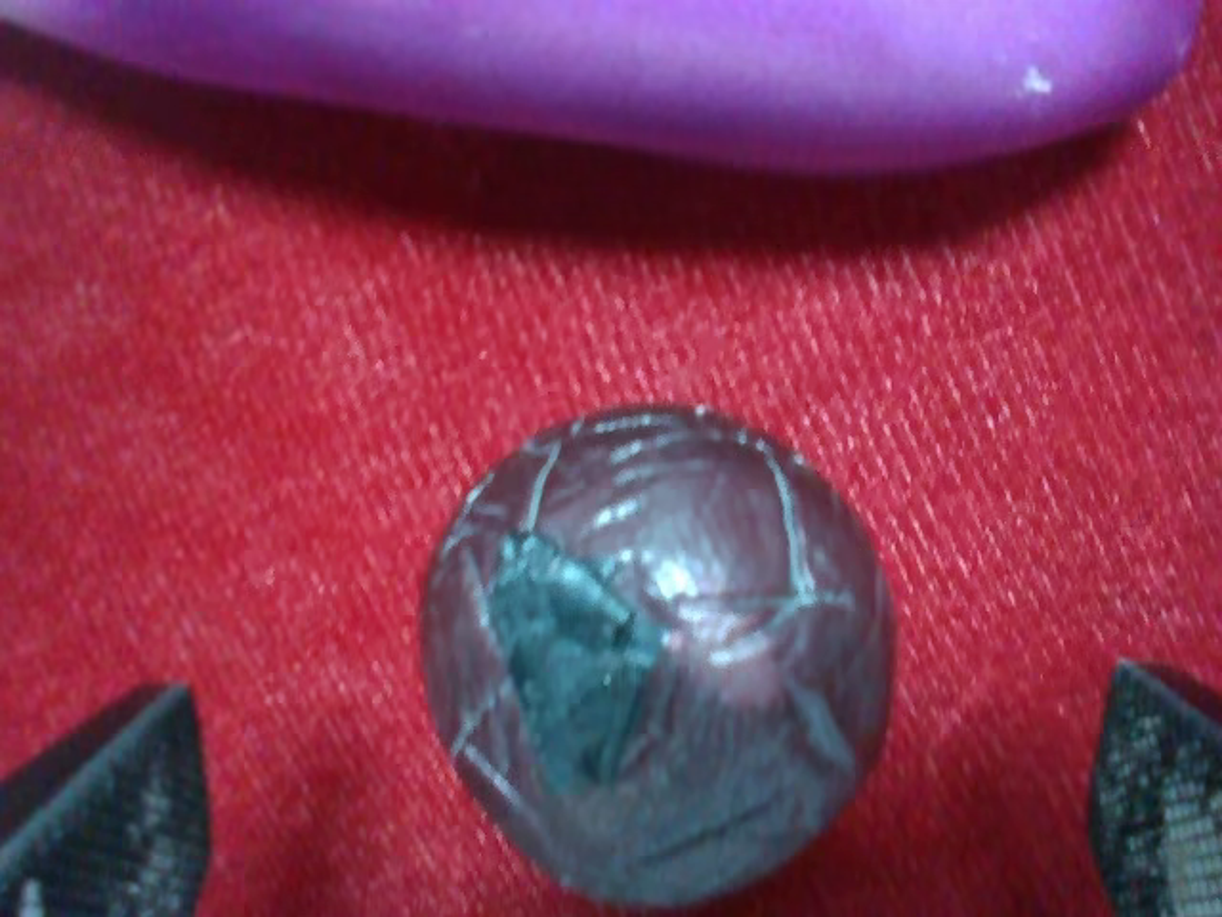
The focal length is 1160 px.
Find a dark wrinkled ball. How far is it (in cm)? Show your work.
Location: (659, 621)
Edge pixels: (501, 465), (816, 834)
Size in pixels = √((816 − 501)² + (834 − 465)²) = 485 px
Real size ≈ 5.5 cm
Depth = focal length × real size ÷ size in pixels = 1160 × 5.5 ÷ 485 = 13.2 cm
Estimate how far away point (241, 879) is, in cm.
18.7
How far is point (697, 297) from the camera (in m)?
0.168
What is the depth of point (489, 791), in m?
0.133
